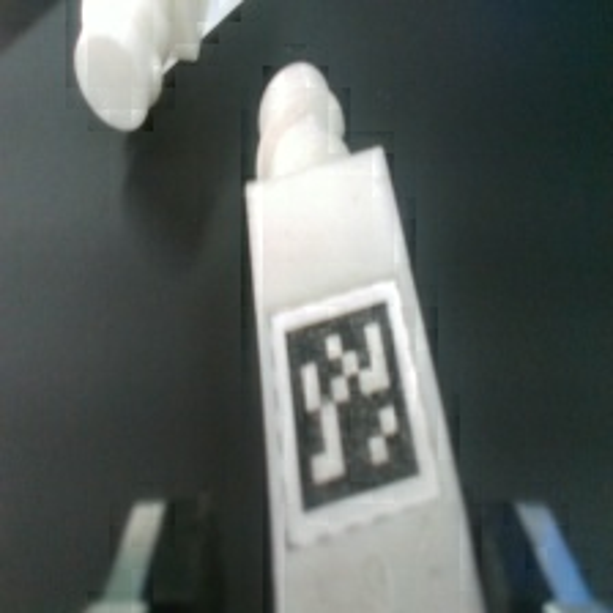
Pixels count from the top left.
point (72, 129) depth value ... 5.5in.
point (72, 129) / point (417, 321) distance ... 4.6in.
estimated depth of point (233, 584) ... 3.7in.
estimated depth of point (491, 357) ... 4.4in.
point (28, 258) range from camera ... 4.9in.
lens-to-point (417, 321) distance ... 3.2in.
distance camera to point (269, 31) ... 6.1in.
